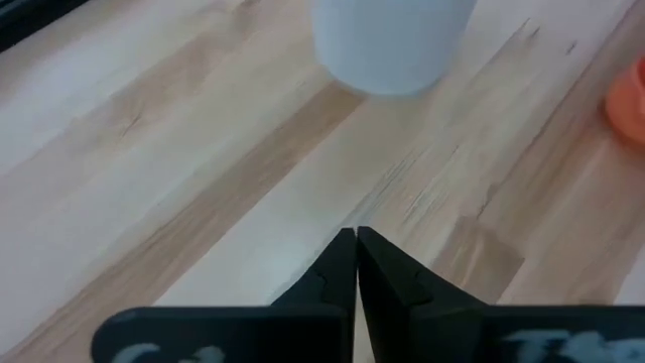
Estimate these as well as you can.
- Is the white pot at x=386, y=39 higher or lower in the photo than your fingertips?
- Higher.
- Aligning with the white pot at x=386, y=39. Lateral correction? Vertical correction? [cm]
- Right 2.2 centimetres, then up 6.9 centimetres.
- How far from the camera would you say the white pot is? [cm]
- 17.4 centimetres.
